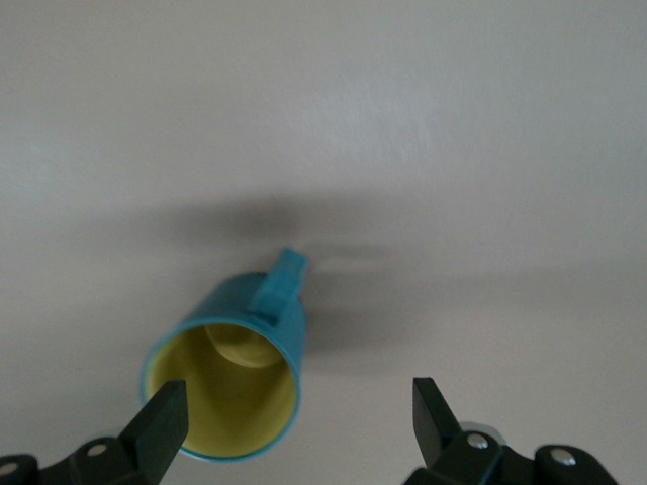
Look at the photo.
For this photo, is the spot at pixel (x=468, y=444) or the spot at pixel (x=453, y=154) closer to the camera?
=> the spot at pixel (x=468, y=444)
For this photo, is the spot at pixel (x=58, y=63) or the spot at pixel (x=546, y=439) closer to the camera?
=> the spot at pixel (x=58, y=63)
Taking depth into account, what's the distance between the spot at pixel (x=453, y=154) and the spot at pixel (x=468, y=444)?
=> approximately 20.5 cm
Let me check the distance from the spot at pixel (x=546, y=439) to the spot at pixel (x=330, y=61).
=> approximately 33.0 cm
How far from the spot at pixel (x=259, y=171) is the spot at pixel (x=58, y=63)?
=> approximately 14.9 cm
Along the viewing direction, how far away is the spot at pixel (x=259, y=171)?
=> approximately 26.9 cm
